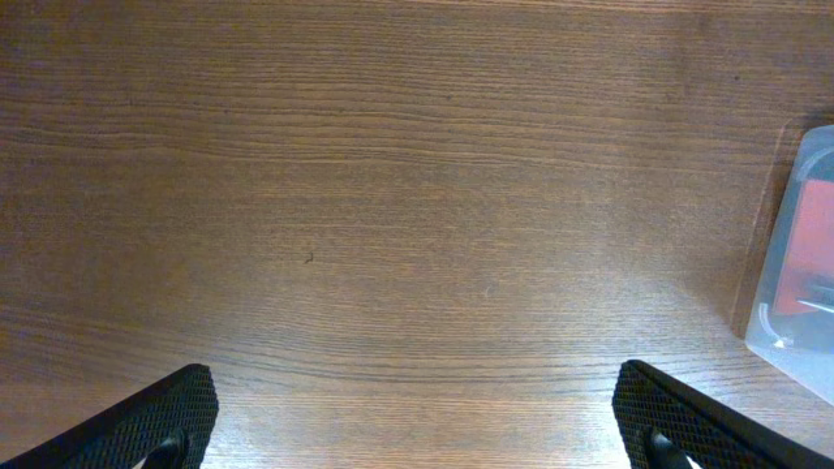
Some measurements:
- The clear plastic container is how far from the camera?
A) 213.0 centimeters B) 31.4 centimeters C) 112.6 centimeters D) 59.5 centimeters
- B
